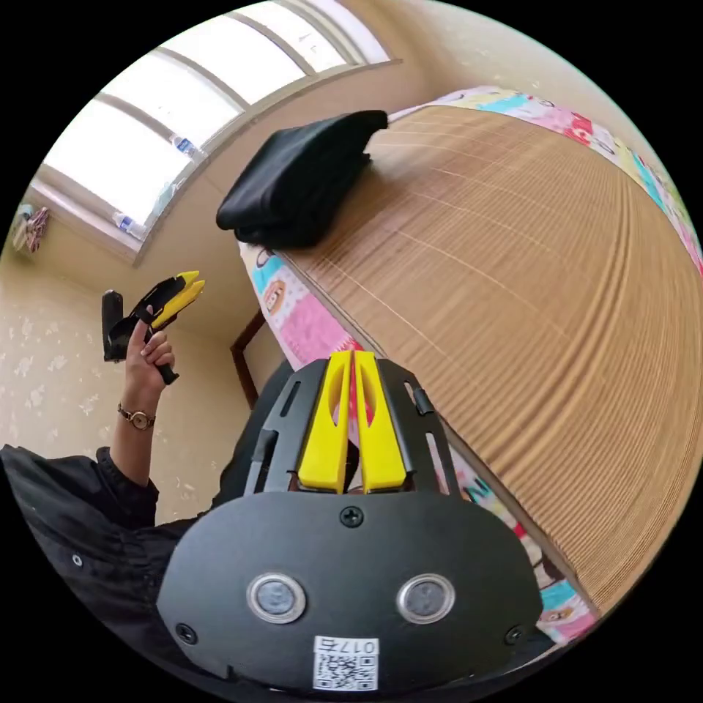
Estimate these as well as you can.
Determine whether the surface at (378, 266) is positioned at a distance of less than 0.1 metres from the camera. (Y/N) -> N.
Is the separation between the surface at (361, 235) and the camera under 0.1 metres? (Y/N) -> N.
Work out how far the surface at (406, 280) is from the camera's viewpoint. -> It's about 0.172 metres away.
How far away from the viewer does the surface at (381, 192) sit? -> It's roughly 0.222 metres from the lens.
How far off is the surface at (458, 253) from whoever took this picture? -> 0.152 metres or so.
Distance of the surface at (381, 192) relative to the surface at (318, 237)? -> ~0.106 metres
